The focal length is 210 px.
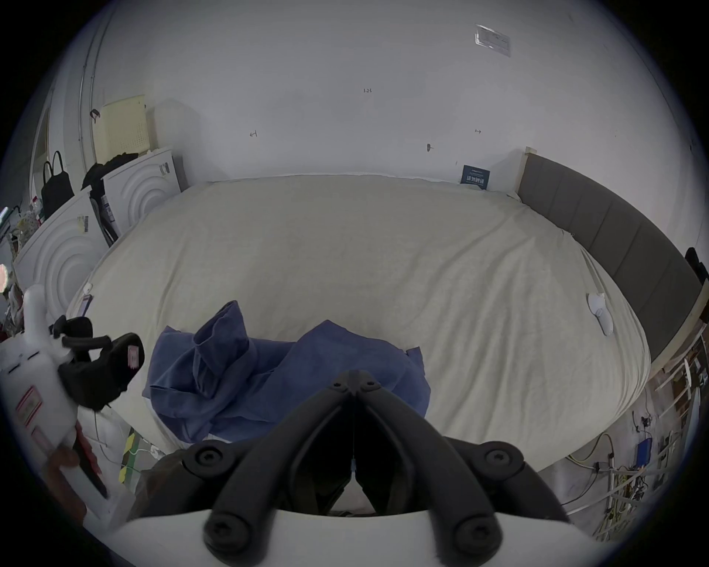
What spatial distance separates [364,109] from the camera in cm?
82.7

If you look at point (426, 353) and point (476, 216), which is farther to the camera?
point (476, 216)

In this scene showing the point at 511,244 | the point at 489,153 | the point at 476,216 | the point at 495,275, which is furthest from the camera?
the point at 489,153

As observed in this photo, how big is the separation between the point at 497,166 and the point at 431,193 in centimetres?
65.5

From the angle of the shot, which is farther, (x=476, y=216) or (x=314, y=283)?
(x=476, y=216)

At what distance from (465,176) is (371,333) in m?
1.168

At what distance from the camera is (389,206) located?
0.624m

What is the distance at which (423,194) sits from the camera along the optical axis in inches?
29.06

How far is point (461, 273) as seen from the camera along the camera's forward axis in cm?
38.8

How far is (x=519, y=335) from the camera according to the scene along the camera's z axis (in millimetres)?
280

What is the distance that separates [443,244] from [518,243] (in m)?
0.273

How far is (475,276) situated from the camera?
382 millimetres

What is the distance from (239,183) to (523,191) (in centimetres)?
154.2

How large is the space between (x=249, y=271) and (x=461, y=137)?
3.934 feet

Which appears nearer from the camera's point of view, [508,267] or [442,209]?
[508,267]

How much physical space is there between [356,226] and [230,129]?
113.5 centimetres

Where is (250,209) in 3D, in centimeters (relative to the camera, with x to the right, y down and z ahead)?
(-34.4, -24.3, 60.9)

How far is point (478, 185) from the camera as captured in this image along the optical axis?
1024 mm

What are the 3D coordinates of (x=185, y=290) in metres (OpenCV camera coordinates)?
(-0.348, 0.014, 0.339)

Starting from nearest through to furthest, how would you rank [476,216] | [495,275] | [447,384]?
1. [447,384]
2. [495,275]
3. [476,216]

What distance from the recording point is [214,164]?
102.0cm

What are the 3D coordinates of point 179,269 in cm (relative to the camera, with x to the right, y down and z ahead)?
(-41.7, -3.3, 38.5)

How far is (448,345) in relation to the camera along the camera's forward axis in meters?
0.277
